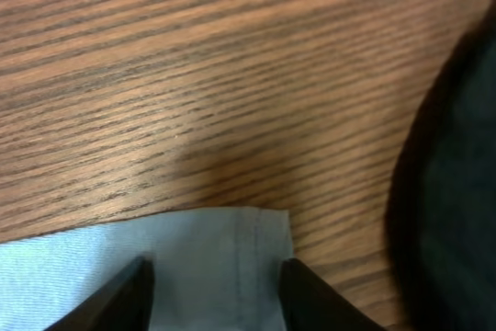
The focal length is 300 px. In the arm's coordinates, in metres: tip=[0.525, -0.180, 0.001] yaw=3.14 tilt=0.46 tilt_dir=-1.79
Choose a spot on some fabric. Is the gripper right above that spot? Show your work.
Fabric: pixel (5, 286)
Spot straight below the gripper: (213, 268)
Offset right in the image ≈ -0.068 m
Offset up in the image ≈ -0.004 m
Image right, in the arm's axes = (cos(yaw), sin(yaw)) = (cos(3.14), sin(3.14)) = (-1.000, 0.002)
Image up, in the arm's axes = (-sin(yaw), cos(yaw)) = (-0.002, -1.000)
Move = offset right * image right + offset up * image up = -0.068 * (-1.000, 0.002) + (-0.004) * (-0.002, -1.000) = (0.068, 0.004) m
New position = tip + move = (0.525, -0.180) + (0.068, 0.004) = (0.593, -0.176) m
Distance to move = sqrt(0.068^2 + 0.004^2) = 0.068 m
Lined up (within 0.02 m)? 0.068 >= 0.02, so no
